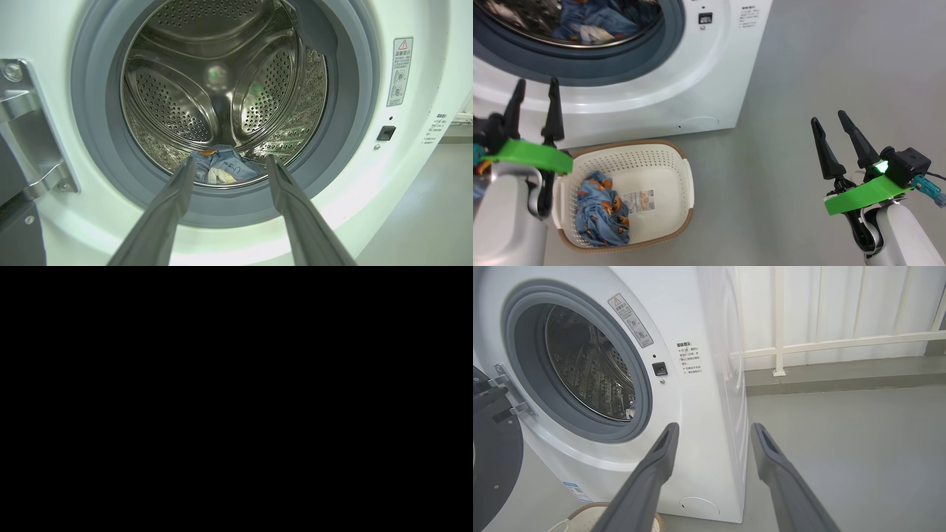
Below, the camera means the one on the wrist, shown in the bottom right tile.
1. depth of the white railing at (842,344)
33.8 inches
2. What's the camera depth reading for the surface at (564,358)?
18.8 inches
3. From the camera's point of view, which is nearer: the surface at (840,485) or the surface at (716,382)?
The surface at (716,382)
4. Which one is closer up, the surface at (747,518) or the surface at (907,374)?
The surface at (747,518)
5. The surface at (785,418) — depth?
31.4 inches
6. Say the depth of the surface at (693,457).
13.6 inches
